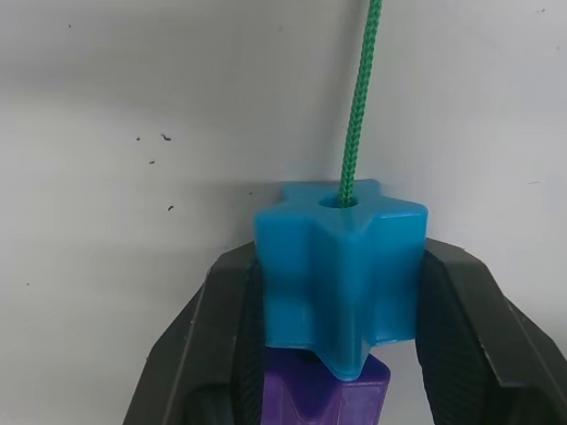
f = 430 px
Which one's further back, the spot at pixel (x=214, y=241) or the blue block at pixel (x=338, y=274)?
the spot at pixel (x=214, y=241)

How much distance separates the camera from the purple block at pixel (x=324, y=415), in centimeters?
9.4 centimeters

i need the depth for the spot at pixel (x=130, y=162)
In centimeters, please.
9.8 centimeters

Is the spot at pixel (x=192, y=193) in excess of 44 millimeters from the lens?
yep

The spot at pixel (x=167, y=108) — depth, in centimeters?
9.2 centimeters

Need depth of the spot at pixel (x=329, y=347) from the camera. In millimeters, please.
84 millimeters

